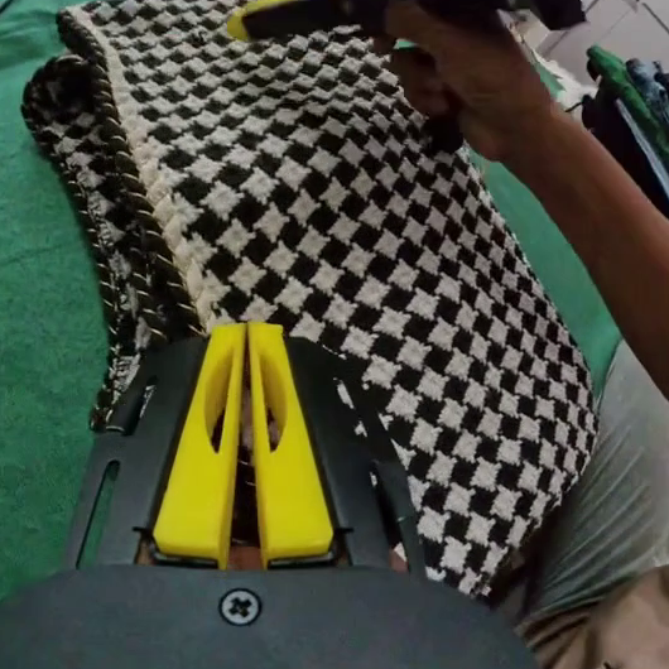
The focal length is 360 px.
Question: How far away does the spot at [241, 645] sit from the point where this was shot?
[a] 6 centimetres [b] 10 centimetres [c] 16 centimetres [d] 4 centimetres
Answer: [d] 4 centimetres

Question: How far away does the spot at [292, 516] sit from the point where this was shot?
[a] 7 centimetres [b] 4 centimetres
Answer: [a] 7 centimetres

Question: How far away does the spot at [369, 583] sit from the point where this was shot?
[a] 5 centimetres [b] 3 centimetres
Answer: [a] 5 centimetres

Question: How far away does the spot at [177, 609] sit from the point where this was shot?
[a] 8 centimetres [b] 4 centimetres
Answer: [b] 4 centimetres

